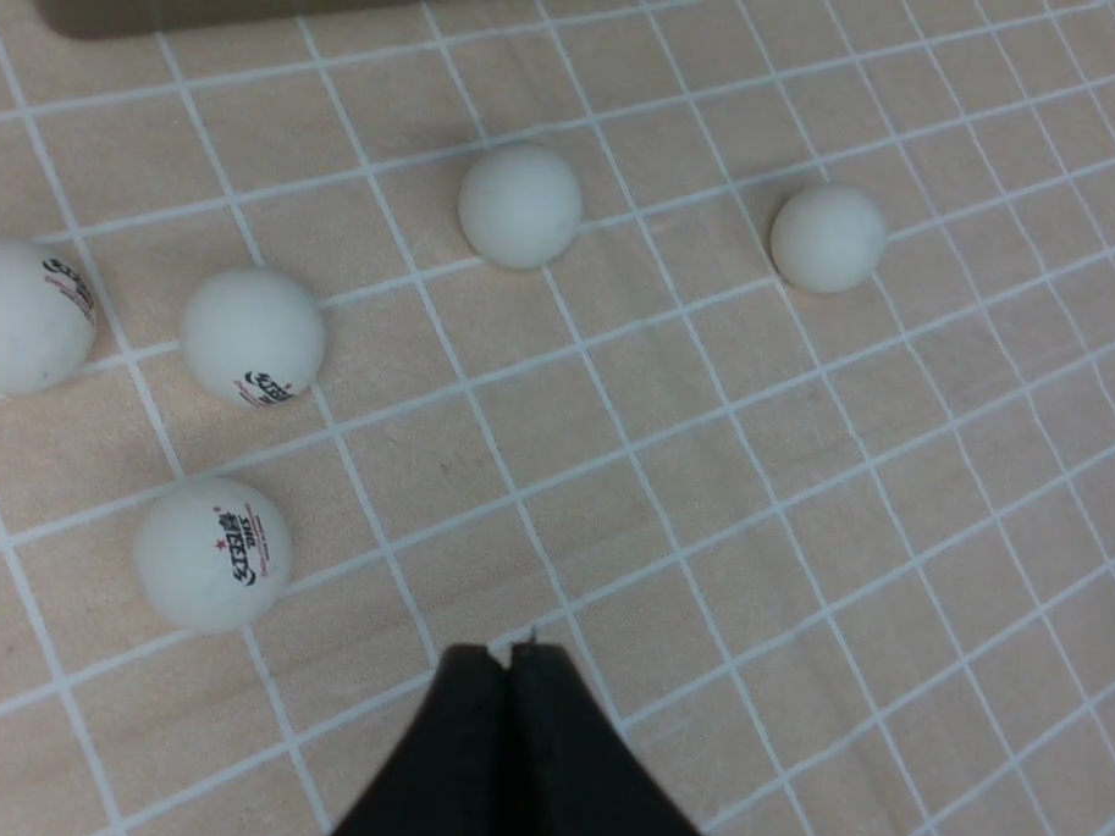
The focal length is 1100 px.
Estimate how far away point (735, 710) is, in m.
0.369
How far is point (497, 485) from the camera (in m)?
0.355
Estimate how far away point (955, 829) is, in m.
0.392
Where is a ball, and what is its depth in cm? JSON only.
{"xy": [520, 197], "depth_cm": 34.9}
